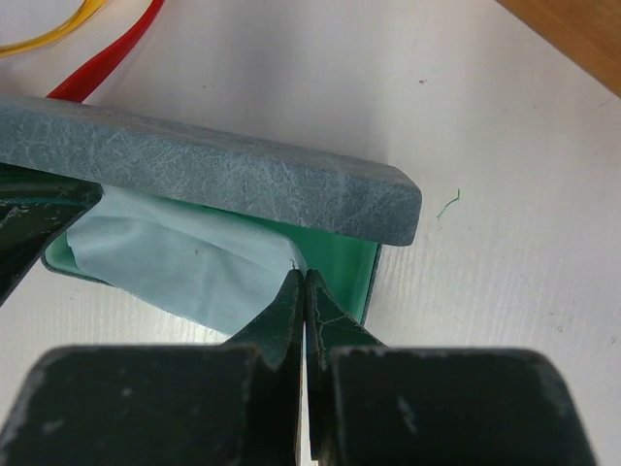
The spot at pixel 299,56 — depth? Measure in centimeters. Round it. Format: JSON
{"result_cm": 18}
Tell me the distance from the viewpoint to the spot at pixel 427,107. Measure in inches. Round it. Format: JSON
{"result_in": 7}
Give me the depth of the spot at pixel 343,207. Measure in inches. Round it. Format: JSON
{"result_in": 4}
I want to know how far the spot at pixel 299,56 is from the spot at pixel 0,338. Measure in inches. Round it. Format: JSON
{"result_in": 9}
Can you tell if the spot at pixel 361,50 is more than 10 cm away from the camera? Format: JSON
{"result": true}
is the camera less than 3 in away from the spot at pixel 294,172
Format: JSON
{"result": false}
